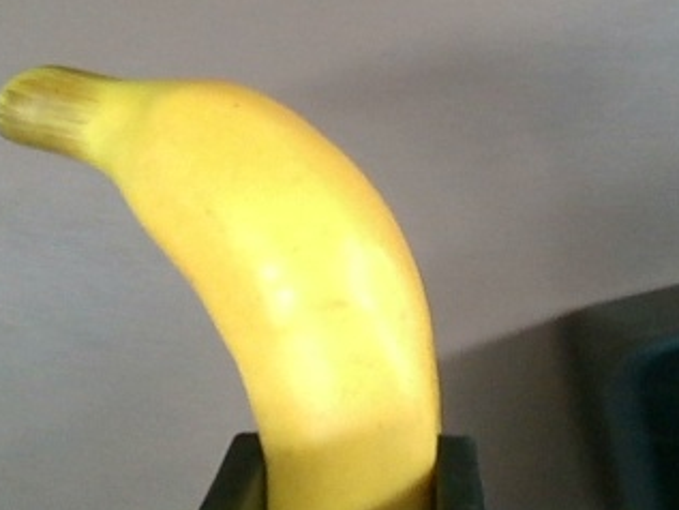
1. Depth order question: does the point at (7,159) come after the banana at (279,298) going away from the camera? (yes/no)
yes
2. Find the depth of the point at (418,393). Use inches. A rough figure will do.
Roughly 6 inches from the viewpoint.
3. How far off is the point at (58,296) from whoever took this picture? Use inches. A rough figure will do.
13 inches or so.
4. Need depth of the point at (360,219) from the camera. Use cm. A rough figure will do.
14 centimetres from the camera.
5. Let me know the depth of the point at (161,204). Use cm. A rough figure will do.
It's roughly 15 centimetres from the lens.
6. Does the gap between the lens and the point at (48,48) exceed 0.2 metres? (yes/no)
yes
